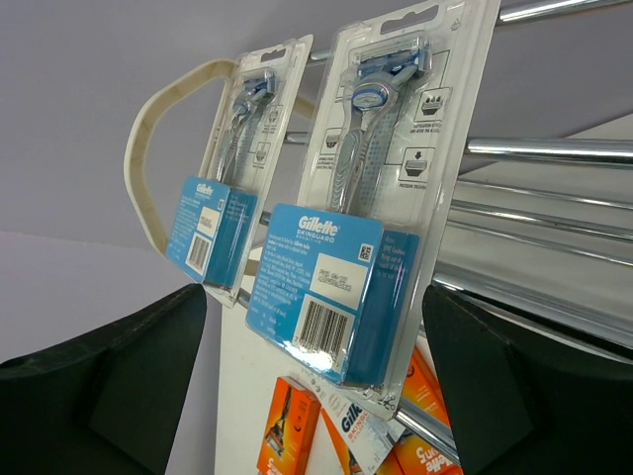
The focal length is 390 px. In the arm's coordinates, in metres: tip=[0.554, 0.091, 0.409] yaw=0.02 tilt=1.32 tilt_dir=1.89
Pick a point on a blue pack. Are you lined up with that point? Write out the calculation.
Blue pack: pixel (332, 274)
Where the gripper would land, going straight down: (355, 293)
Gap right in the image ≈ -0.013 m
Gap up in the image ≈ 0.010 m
Image right, in the arm's axes = (cos(yaw), sin(yaw)) = (cos(0.02), sin(0.02)) = (1.000, 0.020)
Image up, in the arm's axes = (-sin(yaw), cos(yaw)) = (-0.020, 1.000)
Move = gap right × image right + gap up × image up = -0.013 × (1.000, 0.020) + 0.010 × (-0.020, 1.000) = (-0.013, 0.010) m
New position = tip + move = (0.554, 0.091) + (-0.013, 0.010) = (0.541, 0.101) m
Distance to move = √((-0.013)² + 0.010²) = 0.016 m
Lined up (within 0.02 m)? 0.016 < 0.02, so yes
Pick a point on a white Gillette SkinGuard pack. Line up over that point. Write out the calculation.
White Gillette SkinGuard pack: pixel (350, 254)
Where the gripper would land, going straight down: (355, 293)
Gap right in the image ≈ -0.002 m
Gap up in the image ≈ 0.017 m
Image right, in the arm's axes = (cos(yaw), sin(yaw)) = (cos(0.02), sin(0.02)) = (1.000, 0.020)
Image up, in the arm's axes = (-sin(yaw), cos(yaw)) = (-0.020, 1.000)
Move = gap right × image right + gap up × image up = -0.002 × (1.000, 0.020) + 0.017 × (-0.020, 1.000) = (-0.002, 0.017) m
New position = tip + move = (0.554, 0.091) + (-0.002, 0.017) = (0.552, 0.108) m
Distance to move = √((-0.002)² + 0.017²) = 0.017 m
Lined up to begin with (within 0.02 m)? 0.017 < 0.02, so yes
